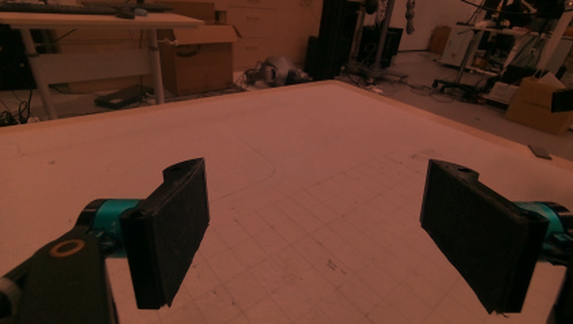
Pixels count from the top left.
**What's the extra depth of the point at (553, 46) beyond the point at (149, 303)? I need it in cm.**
The range offset of the point at (553, 46) beyond the point at (149, 303) is 277.0 centimetres.

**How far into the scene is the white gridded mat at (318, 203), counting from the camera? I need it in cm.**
The photo places the white gridded mat at (318, 203) at a depth of 27.4 centimetres.

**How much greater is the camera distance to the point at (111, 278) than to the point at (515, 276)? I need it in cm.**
Compared with the point at (515, 276), the point at (111, 278) is farther from the lens by 12.2 centimetres.

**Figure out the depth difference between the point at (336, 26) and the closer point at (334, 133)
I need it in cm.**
The camera's distance to the point at (336, 26) is greater than its distance to the point at (334, 133) by 92.6 centimetres.

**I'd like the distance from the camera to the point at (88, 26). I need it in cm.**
The estimated depth of the point at (88, 26) from the camera is 117.5 centimetres.

